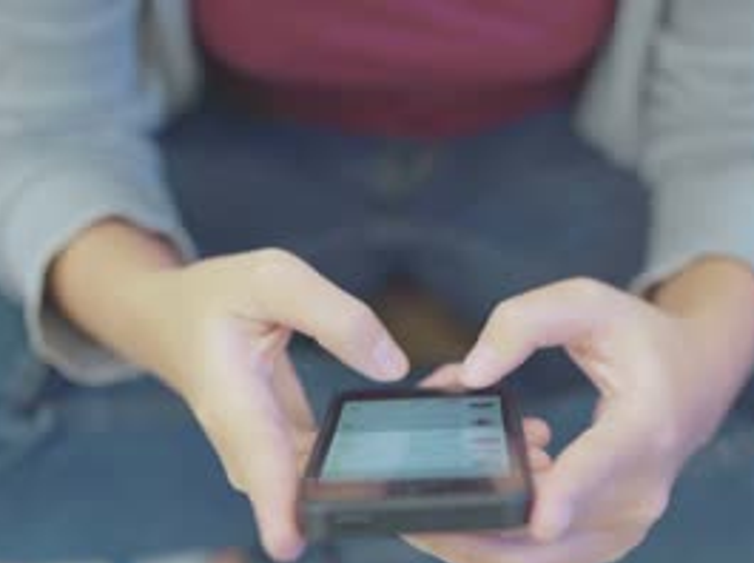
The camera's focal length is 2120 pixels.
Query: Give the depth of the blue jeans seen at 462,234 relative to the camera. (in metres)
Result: About 0.973 m
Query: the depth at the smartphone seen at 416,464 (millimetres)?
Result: About 718 mm
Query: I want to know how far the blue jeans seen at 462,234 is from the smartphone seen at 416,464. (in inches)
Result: About 10.7 in
